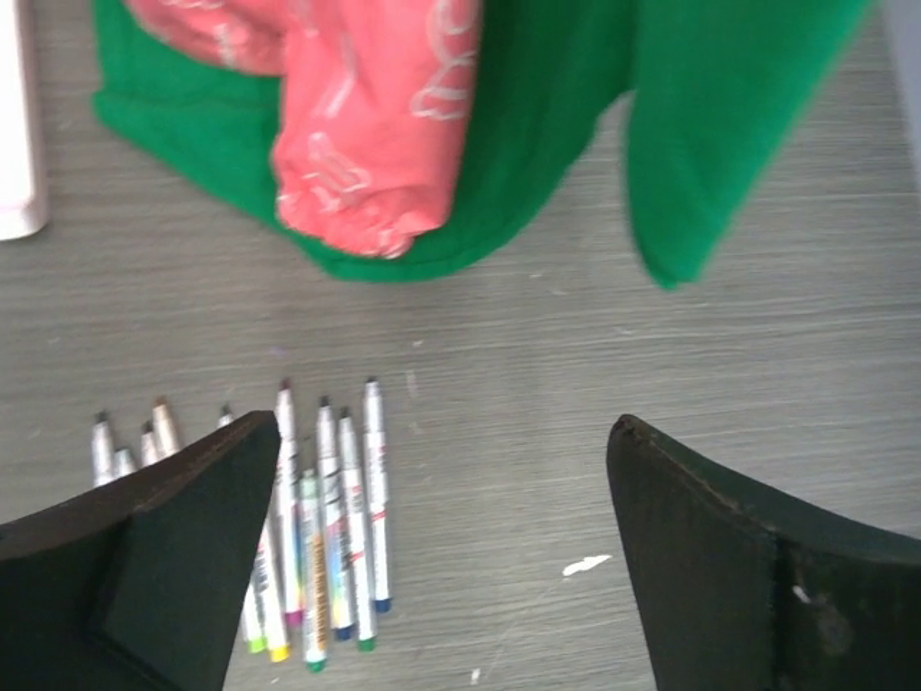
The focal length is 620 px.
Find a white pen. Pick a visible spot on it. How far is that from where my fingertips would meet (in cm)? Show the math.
Where the fingertips would meet: pixel (437, 429), depth ~ 14.9 cm
White pen: pixel (374, 423), depth ~ 36.1 cm
Forward = object depth - fingertip depth = 36.1 - 14.9 = 21.2 cm
Right of the fingertips ~ -4.0 cm
Down from the fingertips ~ 2.3 cm
Total distance = sqrt(forward**2 + right**2 + down**2) = sqrt(21.2**2 + (-4.0)**2 + 2.3**2) = 21.7 cm
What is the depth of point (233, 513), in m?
0.12
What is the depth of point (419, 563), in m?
0.36
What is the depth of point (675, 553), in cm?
10.5
